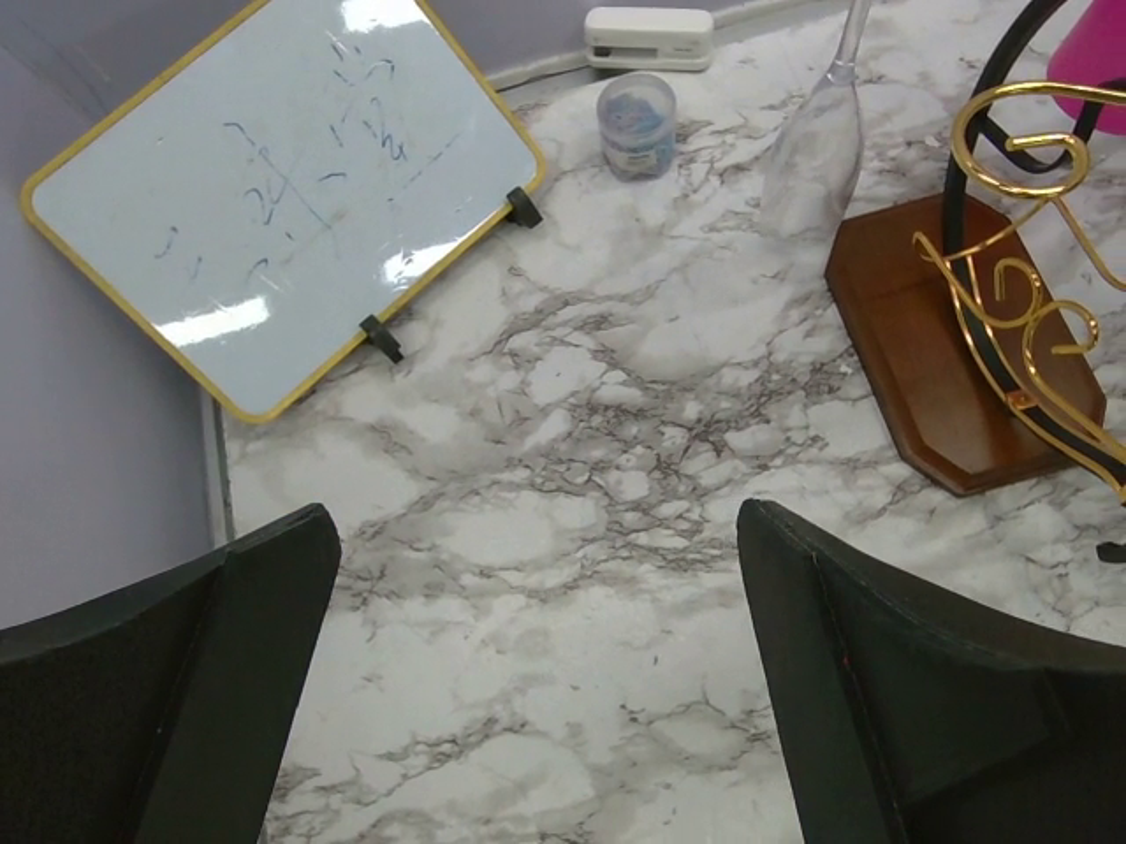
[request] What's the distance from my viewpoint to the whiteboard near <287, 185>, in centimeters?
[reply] 48.0 cm
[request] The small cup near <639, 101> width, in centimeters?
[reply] 5.4 cm
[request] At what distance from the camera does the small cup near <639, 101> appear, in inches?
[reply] 20.1 in
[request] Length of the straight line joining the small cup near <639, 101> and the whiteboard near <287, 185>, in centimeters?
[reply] 26.2 cm
